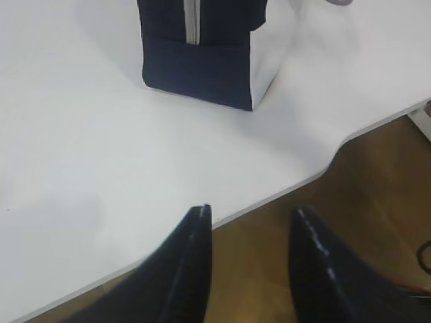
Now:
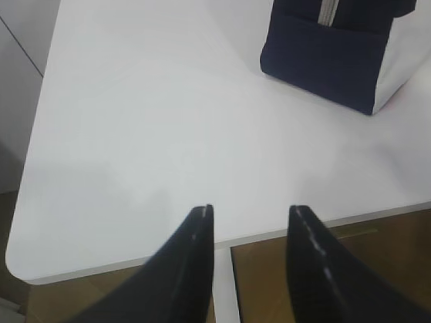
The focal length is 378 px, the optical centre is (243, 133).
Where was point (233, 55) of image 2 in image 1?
[114, 71]
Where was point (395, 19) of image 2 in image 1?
[251, 32]
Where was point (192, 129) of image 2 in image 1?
[88, 157]
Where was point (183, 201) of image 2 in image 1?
[93, 230]
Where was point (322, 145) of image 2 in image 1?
[215, 146]
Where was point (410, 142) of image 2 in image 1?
[287, 128]
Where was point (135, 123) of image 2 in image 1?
[25, 162]
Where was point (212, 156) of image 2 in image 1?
[113, 179]
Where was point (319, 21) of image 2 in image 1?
[188, 41]
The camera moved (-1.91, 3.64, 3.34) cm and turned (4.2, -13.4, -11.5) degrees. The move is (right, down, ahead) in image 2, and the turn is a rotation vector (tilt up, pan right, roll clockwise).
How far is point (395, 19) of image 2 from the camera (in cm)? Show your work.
Match in image 1: (251, 32)
Lens distortion: small
Without the rotation = (251, 32) rotated by (-4.2, 13.4, 11.5) degrees = (358, 70)
Shift in y = 70 - 19 = 51 px
Pixels from centre = 70 - 133 = -63 px
Depth = (focal length × move down - pixels from centre × move ahead) / shift = (378 × 3.64 - (-63) × 3.34) / 51 = (1375.92 - (-210.42)) / 51 = 1586.34 / 51 = 31.1 cm
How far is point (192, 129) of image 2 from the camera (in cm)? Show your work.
Match in image 1: (88, 157)
Lens distortion: small
Without the rotation = (88, 157) rotated by (-4.2, 13.4, 11.5) degrees = (179, 161)
Shift in y = 161 - 129 = 32 px
Pixels from centre = 161 - 133 = 28 px
Depth = (focal length × move down - pixels from centre × move ahead) / shift = (378 × 3.64 - 28 × 3.34) / 32 = (1375.92 - 93.52) / 32 = 1282.4 / 32 = 40.1 cm
